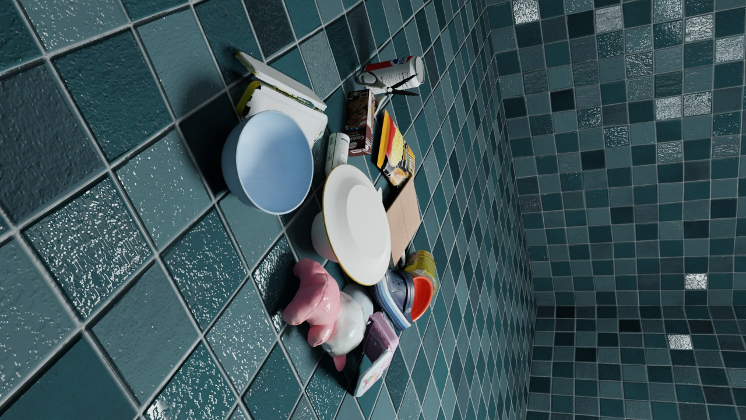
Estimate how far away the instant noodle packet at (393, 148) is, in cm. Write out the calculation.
Edges: (386, 110), (398, 186)
True span across the view ~ 19.9 cm
Apparent span = sqrt((398 - 386)**2 + (186 - 110)**2) = 77 px
Focal length ~ 530 px
Distance from the camera = focal length * true span / apparent span = 530 * 19.9 / 77 = 137.0 cm
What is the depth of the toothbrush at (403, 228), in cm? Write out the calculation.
Edges: (400, 200), (394, 265)
True span across the view ~ 16.8 cm
Apparent span = sqrt((400 - 394)**2 + (265 - 200)**2) = 65 px
Distance from the camera = focal length * true span / apparent span = 530 * 16.8 / 65 = 137.0 cm
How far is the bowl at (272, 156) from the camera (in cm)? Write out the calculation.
Edges: (270, 110), (270, 214)
True span across the view ~ 15.1 cm
Apparent span = 214 - 110 = 104 px
Distance from the camera = focal length * true span / apparent span = 530 * 15.1 / 104 = 77.0 cm
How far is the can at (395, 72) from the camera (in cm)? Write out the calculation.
Edges: (359, 81), (424, 68)
True span across the view ~ 15.5 cm
Apparent span = sqrt((424 - 359)**2 + (81 - 68)**2) = 66 px
Distance from the camera = focal length * true span / apparent span = 530 * 15.5 / 66 = 124.5 cm
